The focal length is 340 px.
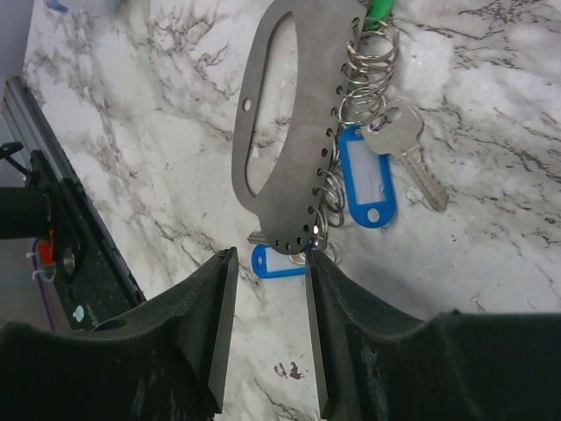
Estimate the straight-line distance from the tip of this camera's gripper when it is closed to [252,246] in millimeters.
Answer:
71

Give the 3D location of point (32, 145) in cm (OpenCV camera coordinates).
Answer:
(-35.9, -9.7, 48.6)

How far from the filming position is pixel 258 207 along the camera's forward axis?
21.0cm

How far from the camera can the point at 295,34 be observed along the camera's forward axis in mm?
191

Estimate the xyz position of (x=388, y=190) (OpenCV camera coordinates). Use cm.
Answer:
(4.8, -1.0, 15.5)

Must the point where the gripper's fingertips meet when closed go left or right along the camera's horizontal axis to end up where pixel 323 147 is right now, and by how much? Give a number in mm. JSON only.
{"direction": "right", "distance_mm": 26}

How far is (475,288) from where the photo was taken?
138 millimetres

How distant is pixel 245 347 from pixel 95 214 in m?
0.253

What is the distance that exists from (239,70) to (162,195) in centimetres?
12.1

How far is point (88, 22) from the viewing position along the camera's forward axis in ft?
1.183

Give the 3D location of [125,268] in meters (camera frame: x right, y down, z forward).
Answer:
(-0.156, 0.055, 0.338)

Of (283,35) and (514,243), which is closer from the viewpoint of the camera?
(514,243)

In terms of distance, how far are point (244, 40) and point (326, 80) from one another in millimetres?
77

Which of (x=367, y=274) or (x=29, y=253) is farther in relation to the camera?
(x=29, y=253)

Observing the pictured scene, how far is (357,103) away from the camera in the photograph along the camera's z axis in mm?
166

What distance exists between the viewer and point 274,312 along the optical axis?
0.682ft

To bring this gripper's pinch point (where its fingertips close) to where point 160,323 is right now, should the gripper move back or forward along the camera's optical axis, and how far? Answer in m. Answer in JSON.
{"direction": "back", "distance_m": 0.078}

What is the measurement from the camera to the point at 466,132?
13.9 cm

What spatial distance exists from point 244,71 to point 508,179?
0.159 metres

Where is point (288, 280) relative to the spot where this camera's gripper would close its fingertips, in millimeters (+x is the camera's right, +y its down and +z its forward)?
(9, 20, 51)

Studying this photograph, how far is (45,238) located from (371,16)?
1.483 feet

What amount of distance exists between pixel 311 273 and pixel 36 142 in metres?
0.518

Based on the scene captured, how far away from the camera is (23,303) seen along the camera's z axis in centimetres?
53.6

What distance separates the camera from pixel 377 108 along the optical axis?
0.160m

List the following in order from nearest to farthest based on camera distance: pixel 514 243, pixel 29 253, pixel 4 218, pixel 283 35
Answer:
pixel 514 243 → pixel 283 35 → pixel 4 218 → pixel 29 253

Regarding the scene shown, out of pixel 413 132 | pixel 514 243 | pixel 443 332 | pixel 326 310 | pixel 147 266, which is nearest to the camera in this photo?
pixel 443 332

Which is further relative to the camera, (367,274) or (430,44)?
(367,274)
